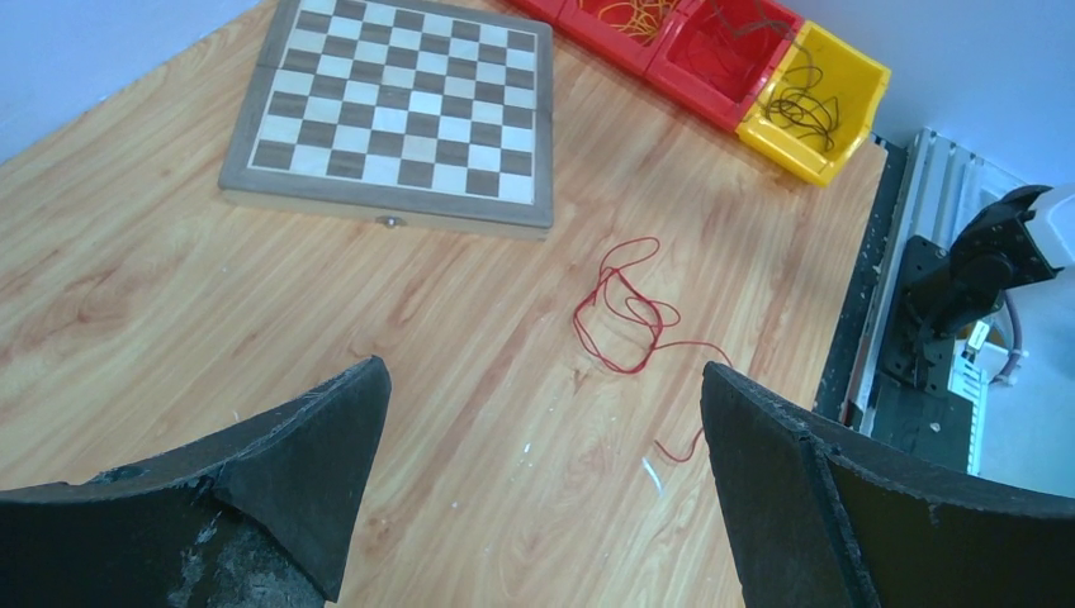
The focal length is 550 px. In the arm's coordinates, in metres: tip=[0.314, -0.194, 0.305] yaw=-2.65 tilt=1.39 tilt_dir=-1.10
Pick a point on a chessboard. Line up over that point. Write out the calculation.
Chessboard: pixel (393, 127)
Going straight down, the gripper lands at: (478, 520)
Gap right in the picture ≈ -0.108 m
Gap up in the picture ≈ 0.343 m
Picture right, in the arm's axes = (cos(yaw), sin(yaw)) = (cos(-2.65), sin(-2.65)) = (-0.882, -0.472)
Picture up, in the arm's axes = (-sin(yaw), cos(yaw)) = (0.472, -0.882)
Move = gap right · picture right + gap up · picture up = -0.108 · (-0.882, -0.472) + 0.343 · (0.472, -0.882) = (0.257, -0.252) m
Goal = tip + move = (0.314, -0.194) + (0.257, -0.252) = (0.571, -0.446) m
Distance to move = √(0.257² + (-0.252)²) = 0.360 m
Lined up to begin with (within 0.02 m)? 0.360 ≥ 0.02, so no
